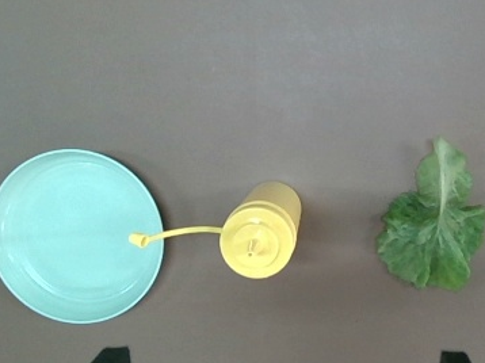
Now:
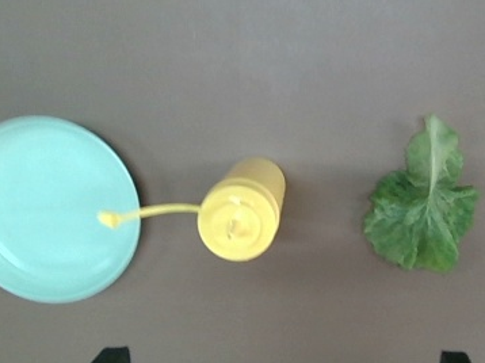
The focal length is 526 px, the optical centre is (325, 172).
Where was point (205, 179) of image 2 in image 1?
[225, 203]
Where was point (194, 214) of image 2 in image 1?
[216, 235]
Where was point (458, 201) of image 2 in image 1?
[468, 220]
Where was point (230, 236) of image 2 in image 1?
[251, 254]
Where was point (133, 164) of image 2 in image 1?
[157, 191]
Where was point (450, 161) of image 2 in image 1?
[459, 182]
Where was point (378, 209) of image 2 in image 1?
[391, 229]
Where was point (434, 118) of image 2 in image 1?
[441, 141]
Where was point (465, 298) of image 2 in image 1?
[478, 315]
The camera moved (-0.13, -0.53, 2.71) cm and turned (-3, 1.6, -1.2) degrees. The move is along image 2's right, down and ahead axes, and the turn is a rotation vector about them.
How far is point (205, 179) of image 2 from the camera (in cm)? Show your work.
Match in image 1: (225, 203)
Lens distortion: small
Without the rotation = (225, 203) rotated by (3, -1.6, 1.2) degrees = (210, 173)
Shift in y = 173 − 179 = -6 px, too small to triangulate
Depth ≈ 57.2 cm
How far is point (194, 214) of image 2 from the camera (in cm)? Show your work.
Match in image 1: (216, 235)
Lens distortion: small
Without the rotation = (216, 235) rotated by (3, -1.6, 1.2) degrees = (200, 205)
Shift in y = 205 − 214 = -9 px, too small to triangulate
Depth ≈ 57.8 cm
